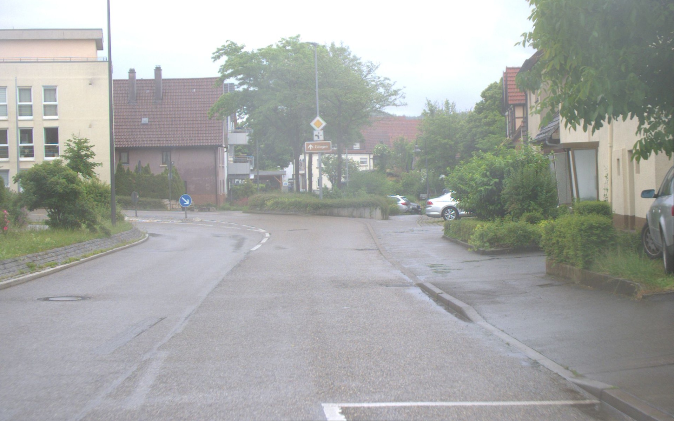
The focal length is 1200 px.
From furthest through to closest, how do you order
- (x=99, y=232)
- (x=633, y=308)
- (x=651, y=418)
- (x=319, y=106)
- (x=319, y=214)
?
(x=319, y=106) > (x=319, y=214) > (x=99, y=232) > (x=633, y=308) > (x=651, y=418)

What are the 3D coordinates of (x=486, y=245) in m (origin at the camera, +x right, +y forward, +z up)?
(3.27, 26.05, -0.85)

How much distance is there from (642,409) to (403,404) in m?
1.72

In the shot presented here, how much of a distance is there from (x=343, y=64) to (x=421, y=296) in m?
45.2

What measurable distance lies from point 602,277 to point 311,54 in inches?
1956

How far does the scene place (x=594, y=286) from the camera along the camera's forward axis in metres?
16.3

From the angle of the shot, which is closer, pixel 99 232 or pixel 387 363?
pixel 387 363

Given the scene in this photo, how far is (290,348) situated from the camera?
38.7ft

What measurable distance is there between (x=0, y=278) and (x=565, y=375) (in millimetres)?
11428

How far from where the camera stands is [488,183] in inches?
1156

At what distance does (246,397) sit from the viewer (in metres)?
9.02

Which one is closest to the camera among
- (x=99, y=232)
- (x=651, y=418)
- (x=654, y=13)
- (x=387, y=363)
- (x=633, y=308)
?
(x=651, y=418)

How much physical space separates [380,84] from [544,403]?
5229 cm

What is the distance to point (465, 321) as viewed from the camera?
46.8ft

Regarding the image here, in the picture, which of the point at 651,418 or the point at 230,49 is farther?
the point at 230,49

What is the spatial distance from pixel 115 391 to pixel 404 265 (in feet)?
48.6

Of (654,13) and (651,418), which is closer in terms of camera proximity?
(651,418)

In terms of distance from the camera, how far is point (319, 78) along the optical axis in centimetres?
6619

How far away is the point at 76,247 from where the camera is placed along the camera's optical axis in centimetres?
2678

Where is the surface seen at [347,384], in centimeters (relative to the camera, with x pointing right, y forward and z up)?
(10, 962, -142)

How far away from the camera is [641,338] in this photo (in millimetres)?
11559

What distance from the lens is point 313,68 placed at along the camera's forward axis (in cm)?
6099

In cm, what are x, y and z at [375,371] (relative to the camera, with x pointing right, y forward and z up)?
(35, 1035, -141)
